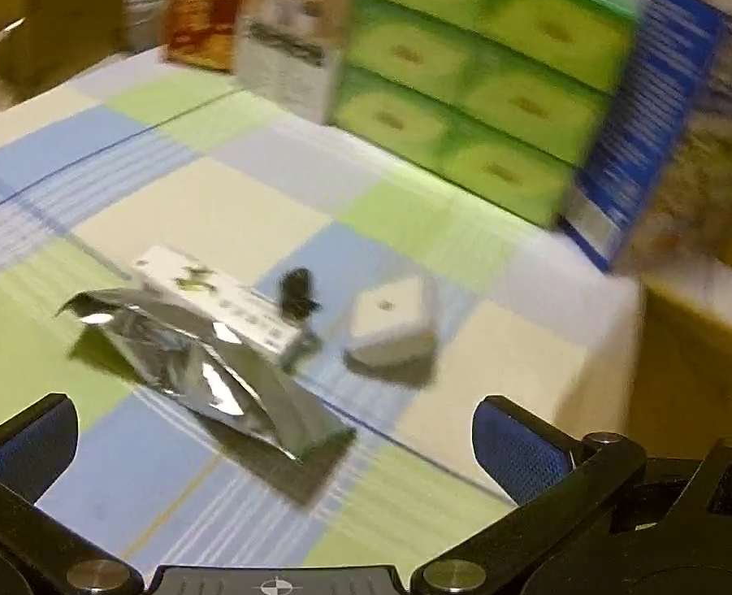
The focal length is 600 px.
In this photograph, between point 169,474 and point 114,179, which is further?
point 114,179

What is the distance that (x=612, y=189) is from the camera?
546mm

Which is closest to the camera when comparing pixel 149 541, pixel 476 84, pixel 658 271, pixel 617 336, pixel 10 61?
pixel 149 541

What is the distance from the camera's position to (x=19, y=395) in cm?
31.7

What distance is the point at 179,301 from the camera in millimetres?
379

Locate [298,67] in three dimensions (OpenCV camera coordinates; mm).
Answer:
(-68, -246, 619)

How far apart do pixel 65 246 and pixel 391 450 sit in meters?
0.28

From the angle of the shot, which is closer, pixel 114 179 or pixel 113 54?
pixel 114 179

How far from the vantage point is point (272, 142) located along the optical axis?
1.967 feet

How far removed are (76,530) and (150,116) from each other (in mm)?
442

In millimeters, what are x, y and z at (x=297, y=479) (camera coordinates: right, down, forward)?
(-37, 104, 337)

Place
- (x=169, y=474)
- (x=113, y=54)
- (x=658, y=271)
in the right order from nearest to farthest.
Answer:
1. (x=169, y=474)
2. (x=658, y=271)
3. (x=113, y=54)

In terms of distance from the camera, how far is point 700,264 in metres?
0.65

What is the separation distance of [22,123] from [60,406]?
0.53m

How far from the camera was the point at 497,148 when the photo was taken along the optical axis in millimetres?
577

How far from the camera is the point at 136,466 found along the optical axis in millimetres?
313

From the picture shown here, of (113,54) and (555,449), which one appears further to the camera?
(113,54)

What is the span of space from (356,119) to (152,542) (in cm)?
48.1

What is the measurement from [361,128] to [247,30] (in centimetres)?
17.0

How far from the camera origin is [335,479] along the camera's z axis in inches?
13.55

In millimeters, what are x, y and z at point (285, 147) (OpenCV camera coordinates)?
(-80, -151, 598)

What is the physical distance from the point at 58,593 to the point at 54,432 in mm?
59

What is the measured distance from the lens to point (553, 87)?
0.52m
